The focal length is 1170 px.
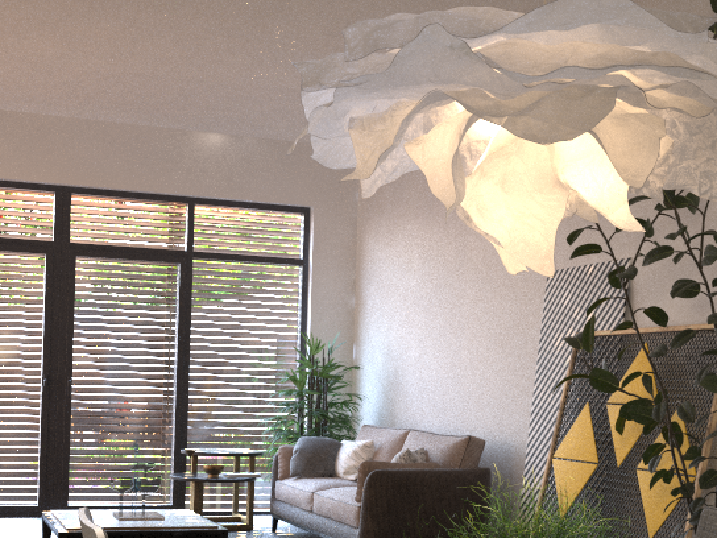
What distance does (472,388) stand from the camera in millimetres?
8608

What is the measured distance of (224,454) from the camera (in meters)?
9.80

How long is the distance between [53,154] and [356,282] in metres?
2.98

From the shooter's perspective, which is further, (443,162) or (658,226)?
(658,226)

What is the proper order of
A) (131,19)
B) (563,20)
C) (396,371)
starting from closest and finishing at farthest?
(563,20)
(131,19)
(396,371)

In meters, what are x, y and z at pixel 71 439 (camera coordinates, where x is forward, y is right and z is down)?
(10.30, -2.55, 1.52)

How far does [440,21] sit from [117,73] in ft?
22.4

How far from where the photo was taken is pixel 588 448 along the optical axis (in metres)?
6.62

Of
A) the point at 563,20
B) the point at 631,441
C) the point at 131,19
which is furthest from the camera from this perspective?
the point at 131,19

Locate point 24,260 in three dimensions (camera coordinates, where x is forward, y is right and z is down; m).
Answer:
(10.30, -2.93, -0.07)

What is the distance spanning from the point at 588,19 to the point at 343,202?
9190 mm

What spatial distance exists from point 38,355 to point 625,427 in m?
5.80

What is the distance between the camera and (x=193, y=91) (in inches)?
356

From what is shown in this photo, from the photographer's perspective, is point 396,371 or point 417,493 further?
point 396,371

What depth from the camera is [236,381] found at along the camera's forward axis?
10859 mm

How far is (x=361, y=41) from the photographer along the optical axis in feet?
6.90

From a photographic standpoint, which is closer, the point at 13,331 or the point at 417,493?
the point at 417,493

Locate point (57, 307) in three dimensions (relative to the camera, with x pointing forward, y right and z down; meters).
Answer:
(10.29, -2.65, 0.35)

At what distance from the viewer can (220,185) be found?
10792 millimetres

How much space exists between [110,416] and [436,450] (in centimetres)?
365

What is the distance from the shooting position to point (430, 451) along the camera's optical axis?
8.15 meters

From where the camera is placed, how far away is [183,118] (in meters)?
9.93

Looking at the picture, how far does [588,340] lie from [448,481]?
6.87ft
